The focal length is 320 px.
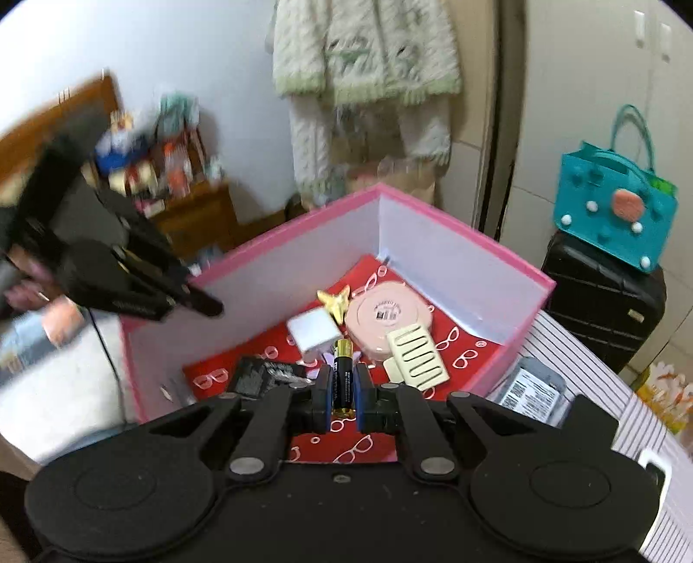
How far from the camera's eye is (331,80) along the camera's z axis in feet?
2.370

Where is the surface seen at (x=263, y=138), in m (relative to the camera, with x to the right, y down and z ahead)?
(-0.362, -0.753, 1.334)

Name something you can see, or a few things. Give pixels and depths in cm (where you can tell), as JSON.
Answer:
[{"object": "black suitcase", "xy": [607, 298], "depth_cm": 56.7}, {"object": "pink box", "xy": [459, 229], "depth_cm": 26.8}, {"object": "teal bag", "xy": [615, 207]}, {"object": "label", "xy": [529, 390], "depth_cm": 25.9}]

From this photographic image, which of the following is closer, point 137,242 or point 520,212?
point 137,242

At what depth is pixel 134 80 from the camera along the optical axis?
851mm

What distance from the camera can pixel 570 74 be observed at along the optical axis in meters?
0.503

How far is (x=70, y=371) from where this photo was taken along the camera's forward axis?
0.591 meters

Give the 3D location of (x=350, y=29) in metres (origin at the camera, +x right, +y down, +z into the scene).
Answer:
(0.024, -0.711, 0.623)

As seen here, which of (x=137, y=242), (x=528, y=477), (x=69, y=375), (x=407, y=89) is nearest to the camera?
(x=528, y=477)

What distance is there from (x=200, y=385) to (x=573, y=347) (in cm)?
39.1

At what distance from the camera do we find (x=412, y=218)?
312 millimetres

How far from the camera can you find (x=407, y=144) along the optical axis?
1075 mm

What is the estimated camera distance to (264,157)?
139.7 centimetres

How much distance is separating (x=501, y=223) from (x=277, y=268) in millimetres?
956

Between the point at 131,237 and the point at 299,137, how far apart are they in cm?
79.4

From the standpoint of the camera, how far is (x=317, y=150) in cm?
89.5

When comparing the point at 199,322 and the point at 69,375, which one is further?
the point at 69,375

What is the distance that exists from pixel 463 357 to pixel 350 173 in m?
1.017
